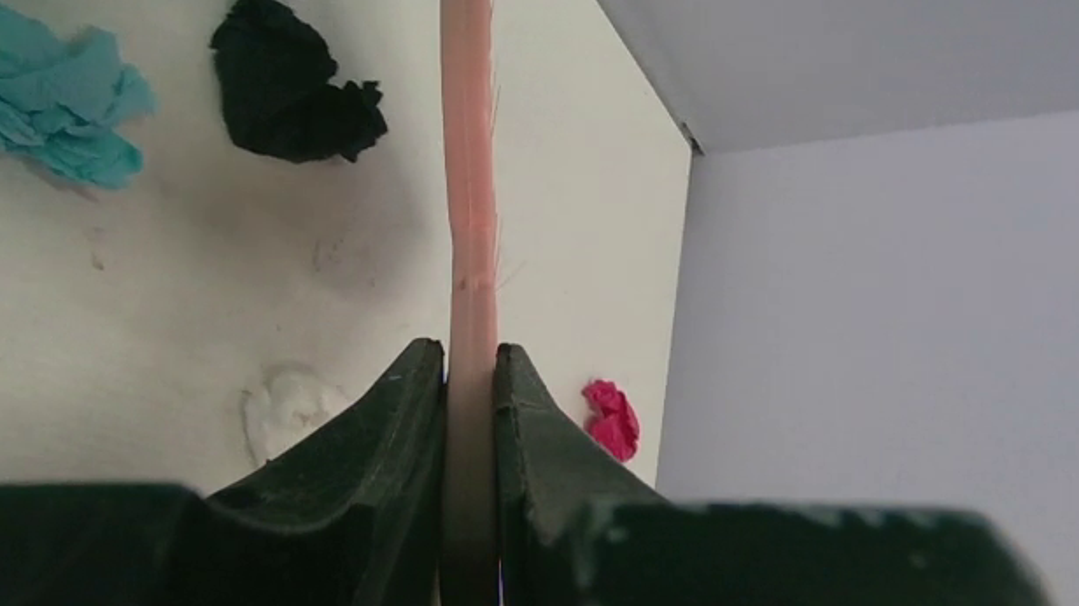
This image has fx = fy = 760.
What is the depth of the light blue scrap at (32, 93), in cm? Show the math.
True size ≈ 3.0 cm
Edge pixels: (15, 153), (50, 32)
Size in pixels = √((50 − 15)² + (153 − 32)²) = 126 px
Distance from the camera = focal length × true size / size in pixels = 760 × 3.0 / 126 = 18.1 cm
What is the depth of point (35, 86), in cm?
17.0
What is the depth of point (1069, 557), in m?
0.422
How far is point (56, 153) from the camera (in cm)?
18.2
